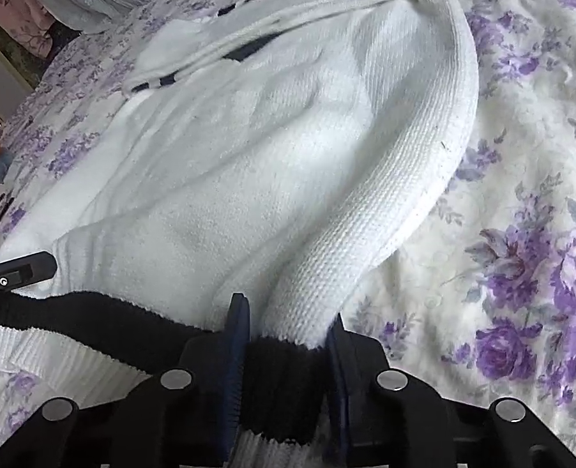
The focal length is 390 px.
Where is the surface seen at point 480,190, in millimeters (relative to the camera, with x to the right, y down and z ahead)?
(69, -15, 128)

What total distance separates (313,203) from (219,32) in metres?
0.301

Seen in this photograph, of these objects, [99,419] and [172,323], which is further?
[172,323]

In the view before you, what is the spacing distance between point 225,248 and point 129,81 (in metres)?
0.315

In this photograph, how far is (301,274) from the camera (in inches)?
4.74

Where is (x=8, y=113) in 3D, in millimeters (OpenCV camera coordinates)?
(-1376, -565, 1511)

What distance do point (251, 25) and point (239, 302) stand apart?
0.278 meters

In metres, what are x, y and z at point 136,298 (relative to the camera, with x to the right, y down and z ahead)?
(-0.068, 0.030, 0.167)

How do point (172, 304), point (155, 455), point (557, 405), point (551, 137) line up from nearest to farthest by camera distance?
point (155, 455) → point (557, 405) → point (551, 137) → point (172, 304)

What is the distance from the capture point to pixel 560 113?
12.6 cm

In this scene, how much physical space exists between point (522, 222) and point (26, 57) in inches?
82.04

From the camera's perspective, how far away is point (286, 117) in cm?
20.4

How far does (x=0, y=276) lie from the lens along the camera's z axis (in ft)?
0.637

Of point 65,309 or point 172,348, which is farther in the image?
point 65,309

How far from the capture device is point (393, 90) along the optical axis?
7.29 inches

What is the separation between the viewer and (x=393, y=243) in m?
0.125

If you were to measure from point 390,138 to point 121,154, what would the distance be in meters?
0.228

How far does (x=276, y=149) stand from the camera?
0.172 metres

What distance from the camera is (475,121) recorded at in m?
0.144

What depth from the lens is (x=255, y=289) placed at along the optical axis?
0.137 metres

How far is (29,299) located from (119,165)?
126 millimetres

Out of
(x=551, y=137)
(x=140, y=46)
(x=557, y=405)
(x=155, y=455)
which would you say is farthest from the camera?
(x=140, y=46)

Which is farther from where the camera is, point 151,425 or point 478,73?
point 478,73
